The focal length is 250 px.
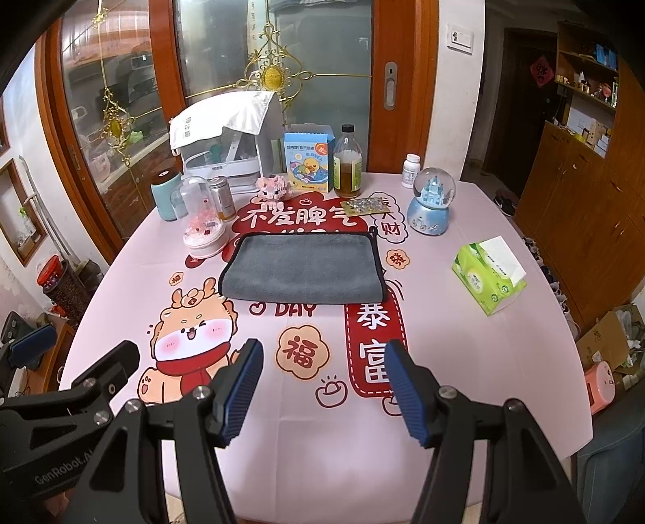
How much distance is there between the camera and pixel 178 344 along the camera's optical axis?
364 mm

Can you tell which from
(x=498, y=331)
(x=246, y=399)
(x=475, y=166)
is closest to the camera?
(x=246, y=399)

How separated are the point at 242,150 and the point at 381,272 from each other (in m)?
0.492

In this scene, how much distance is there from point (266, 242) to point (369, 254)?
219 millimetres

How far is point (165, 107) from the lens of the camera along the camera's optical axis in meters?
0.594

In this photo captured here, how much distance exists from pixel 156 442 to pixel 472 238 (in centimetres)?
66.9

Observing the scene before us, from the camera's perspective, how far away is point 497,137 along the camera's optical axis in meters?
2.294

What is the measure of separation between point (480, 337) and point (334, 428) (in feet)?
0.952

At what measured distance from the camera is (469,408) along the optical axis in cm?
6.4

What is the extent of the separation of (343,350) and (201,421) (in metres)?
0.319

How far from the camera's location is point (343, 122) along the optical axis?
0.719 m

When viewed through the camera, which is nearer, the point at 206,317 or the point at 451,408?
the point at 451,408

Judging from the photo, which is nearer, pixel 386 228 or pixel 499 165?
pixel 386 228

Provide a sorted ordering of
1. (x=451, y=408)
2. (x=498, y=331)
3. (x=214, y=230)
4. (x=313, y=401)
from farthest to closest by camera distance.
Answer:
1. (x=214, y=230)
2. (x=498, y=331)
3. (x=313, y=401)
4. (x=451, y=408)

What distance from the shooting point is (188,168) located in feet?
1.990

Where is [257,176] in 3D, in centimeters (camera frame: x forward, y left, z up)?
(67.2, 18.7, 24.7)

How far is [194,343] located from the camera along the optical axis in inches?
14.48

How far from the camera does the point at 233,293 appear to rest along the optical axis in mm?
414

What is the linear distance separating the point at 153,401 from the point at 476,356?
53.9 cm

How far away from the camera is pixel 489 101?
2098 mm

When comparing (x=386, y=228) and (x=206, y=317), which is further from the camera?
(x=386, y=228)

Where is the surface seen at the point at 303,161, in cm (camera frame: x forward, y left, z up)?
(63.6, 5.1, 27.2)

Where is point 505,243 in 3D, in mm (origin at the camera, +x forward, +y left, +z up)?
(411, -375, 45)
